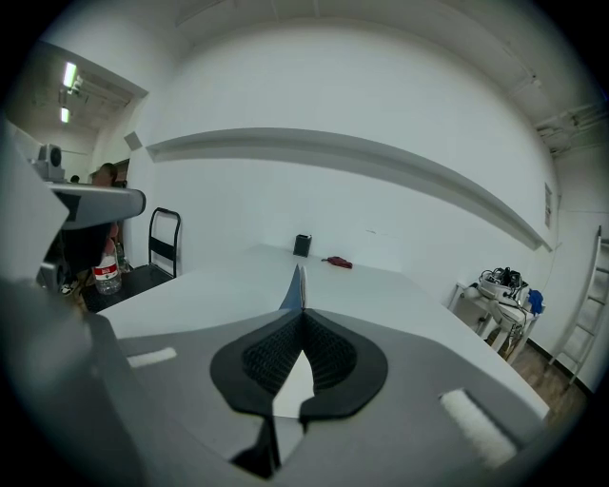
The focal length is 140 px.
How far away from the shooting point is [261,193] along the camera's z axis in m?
0.763

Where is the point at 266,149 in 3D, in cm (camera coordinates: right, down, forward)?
(-21.6, -51.5, 71.2)

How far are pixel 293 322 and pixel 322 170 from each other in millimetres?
751

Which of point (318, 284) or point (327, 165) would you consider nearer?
point (318, 284)

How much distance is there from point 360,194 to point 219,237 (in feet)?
2.883

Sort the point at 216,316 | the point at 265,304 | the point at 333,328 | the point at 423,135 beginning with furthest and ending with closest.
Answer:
the point at 423,135, the point at 265,304, the point at 216,316, the point at 333,328

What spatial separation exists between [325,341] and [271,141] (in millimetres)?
904

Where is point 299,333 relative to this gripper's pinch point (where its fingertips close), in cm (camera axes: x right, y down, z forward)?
(0.2, 1.5, -1.0)

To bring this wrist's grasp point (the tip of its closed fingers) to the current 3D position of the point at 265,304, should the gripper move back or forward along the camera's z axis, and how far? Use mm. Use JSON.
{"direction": "forward", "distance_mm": 209}

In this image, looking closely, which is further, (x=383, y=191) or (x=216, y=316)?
(x=383, y=191)

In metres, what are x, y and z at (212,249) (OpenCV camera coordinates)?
(-0.625, 0.055, 0.869)

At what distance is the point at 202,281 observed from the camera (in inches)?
13.12

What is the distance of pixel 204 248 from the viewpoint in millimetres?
879

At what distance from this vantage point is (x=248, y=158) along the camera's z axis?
2.405 feet

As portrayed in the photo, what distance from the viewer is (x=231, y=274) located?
409mm

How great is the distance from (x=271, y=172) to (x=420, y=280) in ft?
3.539

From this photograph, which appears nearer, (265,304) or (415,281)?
(265,304)

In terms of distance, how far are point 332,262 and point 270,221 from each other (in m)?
0.405

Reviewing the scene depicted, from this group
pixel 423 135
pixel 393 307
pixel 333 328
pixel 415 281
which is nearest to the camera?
pixel 333 328

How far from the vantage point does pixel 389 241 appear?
72.1 cm

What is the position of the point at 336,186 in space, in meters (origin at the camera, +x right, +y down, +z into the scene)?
(0.160, -0.284, 0.708)

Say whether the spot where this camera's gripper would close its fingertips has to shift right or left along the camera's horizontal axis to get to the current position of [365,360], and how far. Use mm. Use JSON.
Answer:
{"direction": "right", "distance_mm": 33}

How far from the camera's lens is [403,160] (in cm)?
59.1

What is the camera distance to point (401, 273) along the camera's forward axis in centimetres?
73.6

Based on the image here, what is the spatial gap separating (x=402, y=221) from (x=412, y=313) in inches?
20.08

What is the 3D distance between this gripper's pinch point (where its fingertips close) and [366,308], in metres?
0.349

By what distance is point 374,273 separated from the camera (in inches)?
26.58
